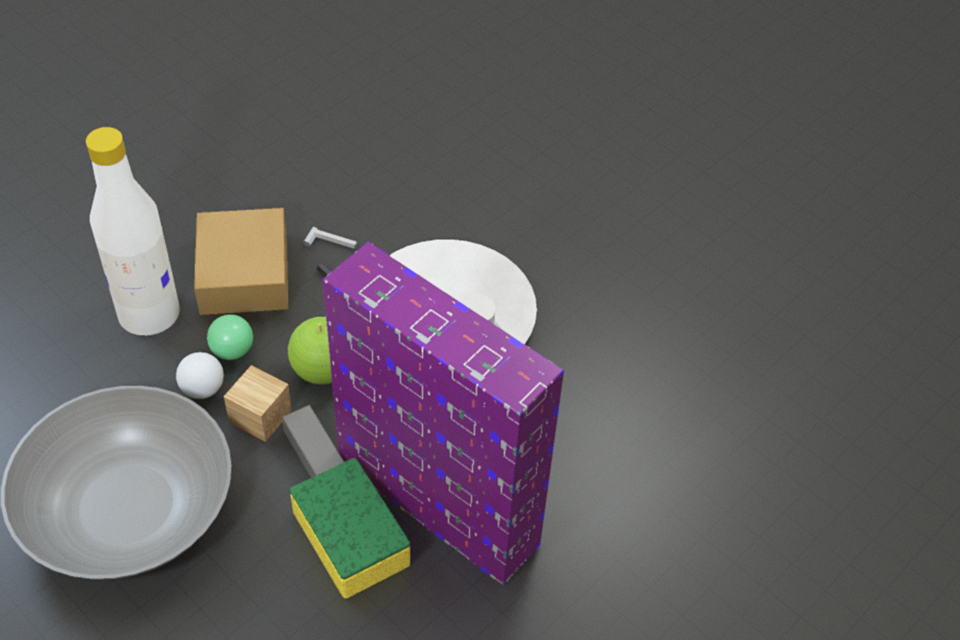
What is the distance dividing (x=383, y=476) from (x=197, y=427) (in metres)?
0.175

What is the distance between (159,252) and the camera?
47.76 inches

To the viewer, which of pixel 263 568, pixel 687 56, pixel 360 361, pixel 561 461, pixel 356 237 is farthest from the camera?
pixel 687 56

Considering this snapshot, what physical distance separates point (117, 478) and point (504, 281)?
0.419 m

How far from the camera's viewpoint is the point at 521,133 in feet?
4.838

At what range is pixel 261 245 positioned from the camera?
130.2 centimetres

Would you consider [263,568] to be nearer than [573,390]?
Yes

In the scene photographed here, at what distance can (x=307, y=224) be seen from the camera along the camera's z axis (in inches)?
54.22

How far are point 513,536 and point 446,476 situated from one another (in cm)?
7.4

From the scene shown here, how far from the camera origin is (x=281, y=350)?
1272 millimetres

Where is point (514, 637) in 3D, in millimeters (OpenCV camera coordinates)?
(29, 264, 1092)

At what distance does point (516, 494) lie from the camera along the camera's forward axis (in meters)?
1.014

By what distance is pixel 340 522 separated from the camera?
43.69 inches

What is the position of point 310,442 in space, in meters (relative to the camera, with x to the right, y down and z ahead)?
(-0.152, 0.110, 1.177)

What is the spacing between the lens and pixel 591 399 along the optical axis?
1.247m

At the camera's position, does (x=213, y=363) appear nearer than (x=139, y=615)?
No

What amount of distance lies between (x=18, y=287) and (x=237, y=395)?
0.950ft
